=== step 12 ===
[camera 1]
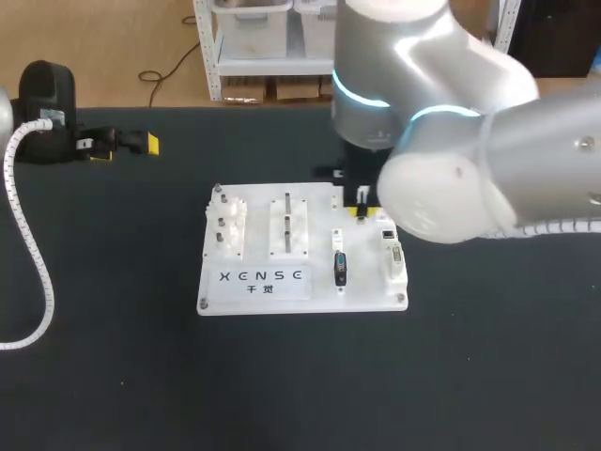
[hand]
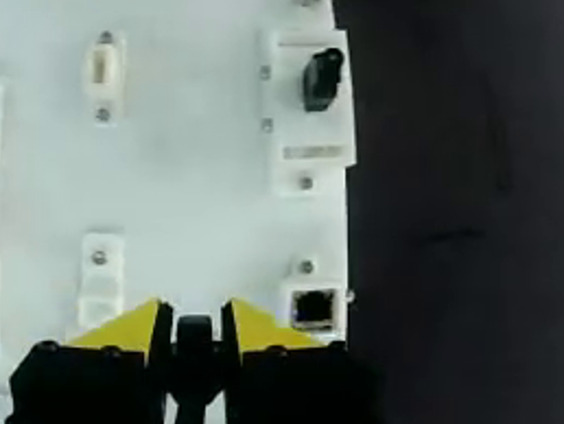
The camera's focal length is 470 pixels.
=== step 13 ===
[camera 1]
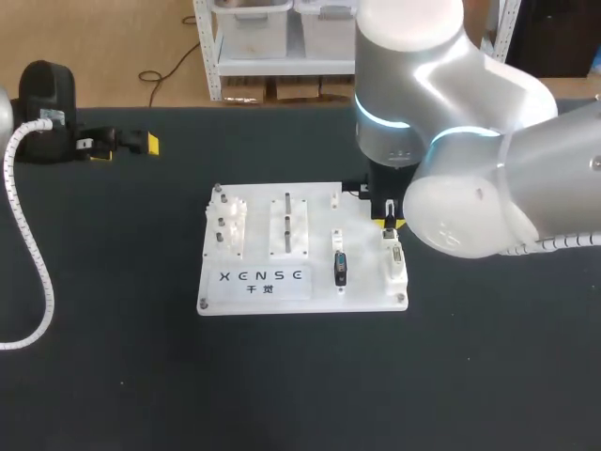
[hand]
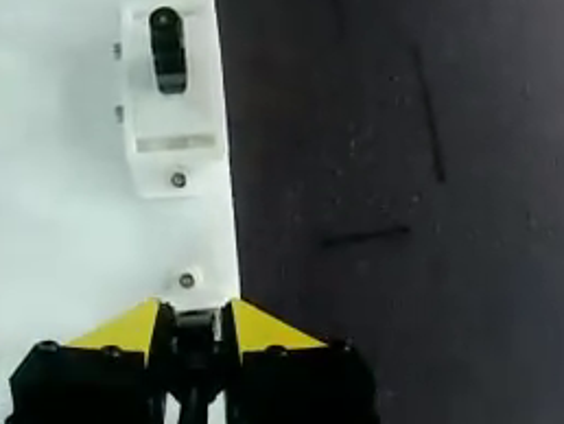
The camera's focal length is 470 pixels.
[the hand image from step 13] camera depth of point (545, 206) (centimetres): 19
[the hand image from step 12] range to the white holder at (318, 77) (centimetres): 13
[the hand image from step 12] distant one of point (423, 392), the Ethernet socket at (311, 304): point (423, 392)
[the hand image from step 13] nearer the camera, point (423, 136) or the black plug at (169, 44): black plug at (169, 44)
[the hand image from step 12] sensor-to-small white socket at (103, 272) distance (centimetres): 16
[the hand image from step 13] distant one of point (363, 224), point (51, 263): point (363, 224)
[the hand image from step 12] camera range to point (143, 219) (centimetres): 17
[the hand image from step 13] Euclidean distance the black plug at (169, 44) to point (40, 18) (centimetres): 7
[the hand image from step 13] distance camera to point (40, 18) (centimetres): 13
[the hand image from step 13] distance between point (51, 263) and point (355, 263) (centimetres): 10
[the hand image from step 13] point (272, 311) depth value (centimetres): 16
